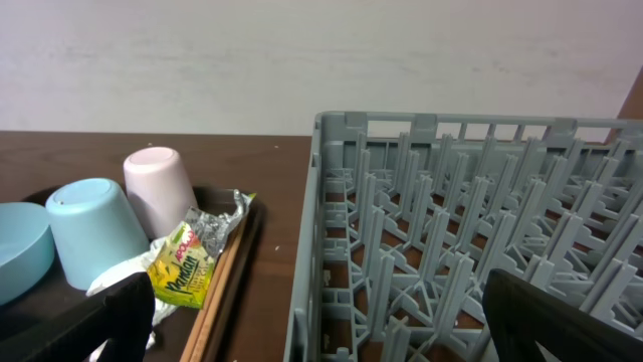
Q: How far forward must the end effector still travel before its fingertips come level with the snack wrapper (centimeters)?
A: 16.5
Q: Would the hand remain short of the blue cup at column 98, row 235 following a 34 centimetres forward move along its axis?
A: no
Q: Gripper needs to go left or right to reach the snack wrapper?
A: left
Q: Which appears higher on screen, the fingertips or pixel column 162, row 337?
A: the fingertips
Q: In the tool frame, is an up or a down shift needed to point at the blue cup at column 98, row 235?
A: down
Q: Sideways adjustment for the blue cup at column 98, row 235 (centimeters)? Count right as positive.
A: -19.2
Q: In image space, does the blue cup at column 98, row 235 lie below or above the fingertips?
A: above
